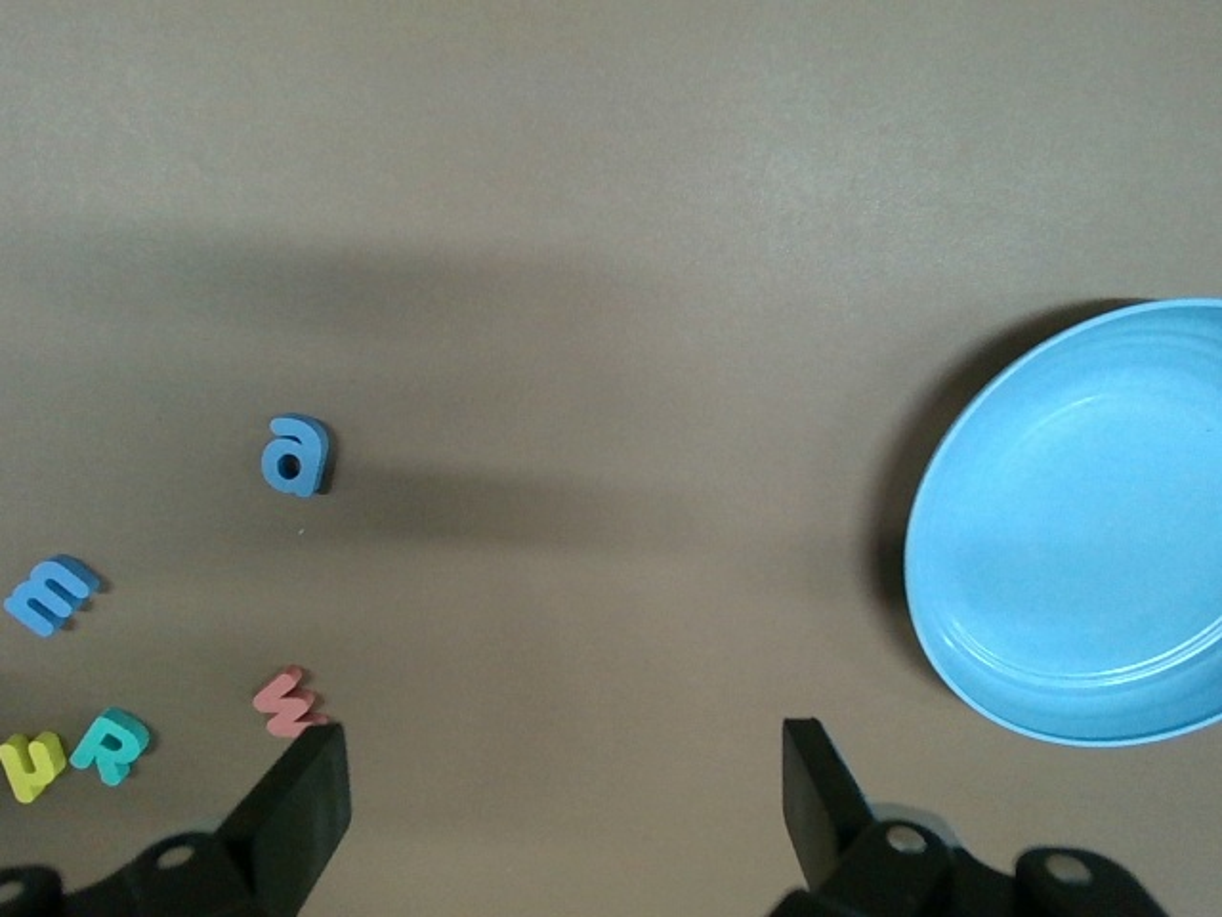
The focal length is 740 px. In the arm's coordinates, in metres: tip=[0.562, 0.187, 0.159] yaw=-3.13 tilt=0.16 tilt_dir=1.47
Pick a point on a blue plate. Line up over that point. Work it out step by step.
Blue plate: pixel (1062, 554)
Going straight down, the gripper lands at: (592, 495)
Gap right in the image: about 0.209 m
Gap up in the image: about -0.029 m
Image right, in the arm's axes = (cos(yaw), sin(yaw)) = (cos(-3.13), sin(-3.13)) = (-1.000, -0.012)
Image up, in the arm's axes = (-sin(yaw), cos(yaw)) = (0.012, -1.000)
Move = gap right * image right + gap up * image up = 0.209 * (-1.000, -0.012) + (-0.029) * (0.012, -1.000) = (-0.209, 0.026) m
Goal = tip + move = (0.562, 0.187) + (-0.209, 0.026) = (0.353, 0.213) m
Distance to move = sqrt((-0.209)^2 + 0.026^2) = 0.211 m
Lined up already (within 0.02 m)? 0.211 >= 0.02, so no
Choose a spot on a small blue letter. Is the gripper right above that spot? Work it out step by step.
Small blue letter: pixel (294, 457)
Going straight down, the gripper lands at: (592, 495)
Gap right in the image: about -0.128 m
Gap up in the image: about 0.018 m
Image right, in the arm's axes = (cos(yaw), sin(yaw)) = (cos(-3.13), sin(-3.13)) = (-1.000, -0.012)
Image up, in the arm's axes = (-sin(yaw), cos(yaw)) = (0.012, -1.000)
Move = gap right * image right + gap up * image up = -0.128 * (-1.000, -0.012) + 0.018 * (0.012, -1.000) = (0.128, -0.016) m
Goal = tip + move = (0.562, 0.187) + (0.128, -0.016) = (0.690, 0.171) m
Distance to move = sqrt(0.128^2 + (-0.016)^2) = 0.129 m
Lined up (within 0.02 m)? 0.129 >= 0.02, so no
